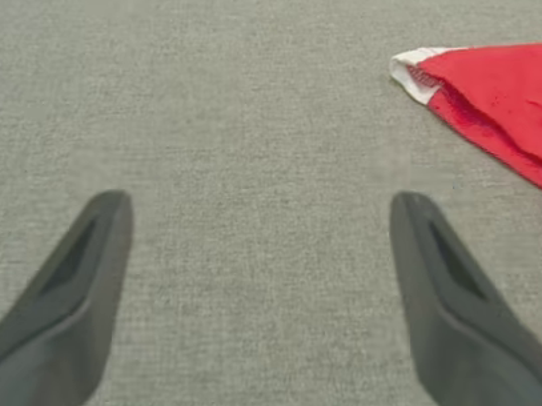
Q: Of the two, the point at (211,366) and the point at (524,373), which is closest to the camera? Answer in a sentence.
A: The point at (524,373) is in front.
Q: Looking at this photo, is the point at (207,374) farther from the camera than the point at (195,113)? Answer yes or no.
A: No.
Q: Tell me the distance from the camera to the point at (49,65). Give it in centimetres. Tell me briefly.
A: Roughly 30.2 cm.
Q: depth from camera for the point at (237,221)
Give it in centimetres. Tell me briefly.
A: 23.0 cm, roughly.
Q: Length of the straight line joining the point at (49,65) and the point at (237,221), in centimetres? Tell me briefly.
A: ~13.7 cm
